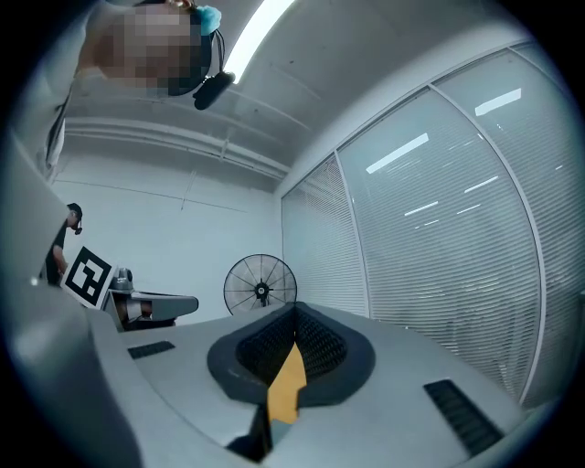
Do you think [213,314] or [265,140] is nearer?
[213,314]

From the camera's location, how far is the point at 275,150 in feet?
7.859

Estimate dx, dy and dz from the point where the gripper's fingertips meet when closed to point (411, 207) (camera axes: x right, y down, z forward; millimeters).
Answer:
(747, -209, 615)

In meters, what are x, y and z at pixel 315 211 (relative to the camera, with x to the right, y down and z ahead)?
(0.217, -0.223, 1.457)

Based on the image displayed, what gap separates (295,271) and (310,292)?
0.314 m

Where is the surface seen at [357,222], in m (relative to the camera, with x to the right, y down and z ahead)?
(0.494, -0.078, 1.039)

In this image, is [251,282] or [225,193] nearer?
[251,282]

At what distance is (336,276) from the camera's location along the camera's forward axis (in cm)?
111.6

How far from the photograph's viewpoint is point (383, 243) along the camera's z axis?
2.800 feet

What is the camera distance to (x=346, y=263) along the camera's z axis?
3.481ft

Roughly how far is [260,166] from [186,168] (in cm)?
114.6

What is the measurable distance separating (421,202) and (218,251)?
2.002m

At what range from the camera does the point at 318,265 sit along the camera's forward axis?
130.1 centimetres

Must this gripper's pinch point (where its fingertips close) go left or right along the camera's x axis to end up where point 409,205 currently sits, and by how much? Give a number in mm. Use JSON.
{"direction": "right", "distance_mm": 741}

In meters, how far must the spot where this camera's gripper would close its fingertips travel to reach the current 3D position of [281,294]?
1.448

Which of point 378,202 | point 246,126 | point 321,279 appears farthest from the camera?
point 246,126

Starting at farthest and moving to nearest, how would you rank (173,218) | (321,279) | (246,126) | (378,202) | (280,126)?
(280,126), (246,126), (173,218), (321,279), (378,202)

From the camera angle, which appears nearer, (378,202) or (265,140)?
(378,202)

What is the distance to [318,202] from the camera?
4.741 ft

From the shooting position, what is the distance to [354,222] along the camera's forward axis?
1.054 meters

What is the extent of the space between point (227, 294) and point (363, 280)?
1236 millimetres

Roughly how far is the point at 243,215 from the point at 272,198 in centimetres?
62.6

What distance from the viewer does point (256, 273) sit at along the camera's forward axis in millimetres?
1447

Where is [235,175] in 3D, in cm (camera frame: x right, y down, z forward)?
(-98.6, -94.2, 206.6)

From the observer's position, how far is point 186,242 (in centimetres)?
138.9

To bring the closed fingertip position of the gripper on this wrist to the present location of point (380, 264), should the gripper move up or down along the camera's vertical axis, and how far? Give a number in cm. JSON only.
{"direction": "down", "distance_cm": 16.7}

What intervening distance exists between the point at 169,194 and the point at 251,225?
4.008ft
